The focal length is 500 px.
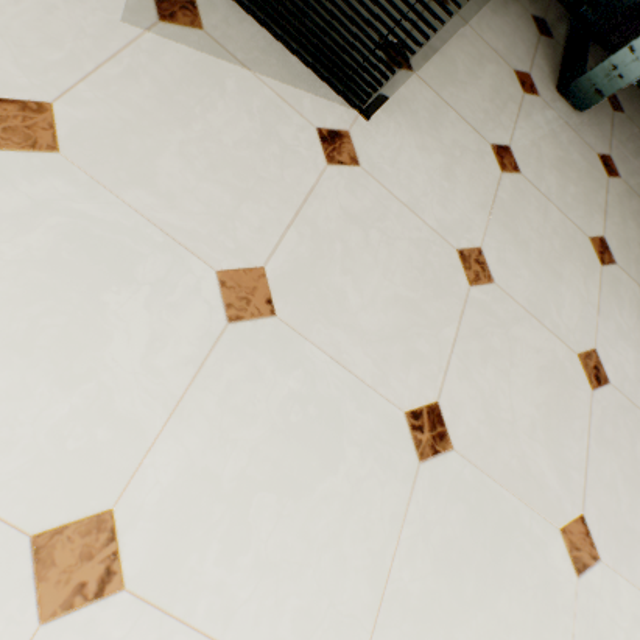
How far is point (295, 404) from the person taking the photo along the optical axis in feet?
4.77

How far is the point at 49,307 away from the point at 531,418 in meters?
1.71

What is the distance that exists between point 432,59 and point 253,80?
1.13 m

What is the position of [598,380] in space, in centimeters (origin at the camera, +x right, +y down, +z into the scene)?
(122, 25, 230)

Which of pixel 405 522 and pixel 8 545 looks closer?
pixel 8 545

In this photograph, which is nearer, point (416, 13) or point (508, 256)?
point (416, 13)

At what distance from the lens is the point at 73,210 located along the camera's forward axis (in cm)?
125

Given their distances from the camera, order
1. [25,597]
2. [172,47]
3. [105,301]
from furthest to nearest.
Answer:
[172,47] > [105,301] > [25,597]

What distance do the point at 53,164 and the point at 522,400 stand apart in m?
1.79

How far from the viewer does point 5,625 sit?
100cm

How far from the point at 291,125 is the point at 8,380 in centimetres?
122

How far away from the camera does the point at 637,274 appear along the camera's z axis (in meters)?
2.81

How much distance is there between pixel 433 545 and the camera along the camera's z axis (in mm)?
1583

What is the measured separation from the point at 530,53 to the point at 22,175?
3015 mm

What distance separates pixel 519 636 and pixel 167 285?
1485 mm

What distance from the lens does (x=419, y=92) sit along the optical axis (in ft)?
7.31

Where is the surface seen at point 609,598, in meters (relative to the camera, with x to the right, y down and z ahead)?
(1.01, 0.96, 1.93)

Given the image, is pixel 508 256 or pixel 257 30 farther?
pixel 508 256

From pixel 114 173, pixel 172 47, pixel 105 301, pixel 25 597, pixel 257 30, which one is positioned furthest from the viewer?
pixel 257 30

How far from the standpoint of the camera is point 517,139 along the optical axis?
8.44 ft

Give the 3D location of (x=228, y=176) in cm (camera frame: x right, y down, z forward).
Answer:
(-30, -46, 153)

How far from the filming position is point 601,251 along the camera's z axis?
8.78ft

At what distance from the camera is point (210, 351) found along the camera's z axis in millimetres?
1355
